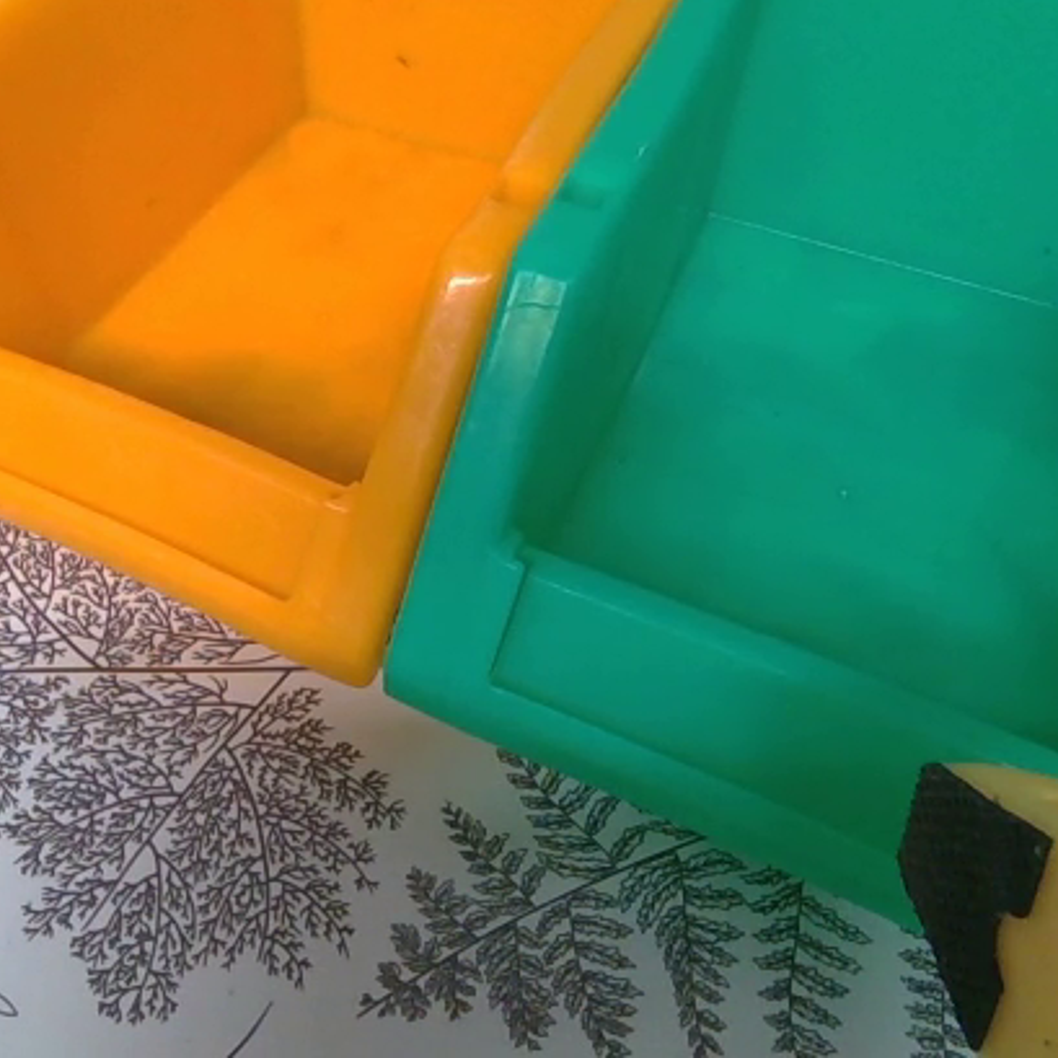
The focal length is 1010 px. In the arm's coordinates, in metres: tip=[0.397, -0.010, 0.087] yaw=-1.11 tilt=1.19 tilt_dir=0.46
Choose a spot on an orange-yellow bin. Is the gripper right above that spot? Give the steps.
Orange-yellow bin: at (182, 190)
Where the gripper would land: (421, 1020)
Gap right in the image ≈ -0.055 m
Gap up in the image ≈ 0.184 m
Image right, in the arm's axes = (cos(yaw), sin(yaw)) = (cos(-1.11), sin(-1.11)) = (0.445, -0.896)
Image up, in the arm's axes = (-sin(yaw), cos(yaw)) = (0.896, 0.445)
Move = gap right × image right + gap up × image up = -0.055 × (0.445, -0.896) + 0.184 × (0.896, 0.445) = (0.140, 0.131) m
Target = tip + move = (0.397, -0.010) + (0.140, 0.131) = (0.537, 0.121) m
Distance to move = √(0.140² + 0.131²) = 0.192 m
Lined up (within 0.02 m)? 0.192 ≥ 0.02, so no
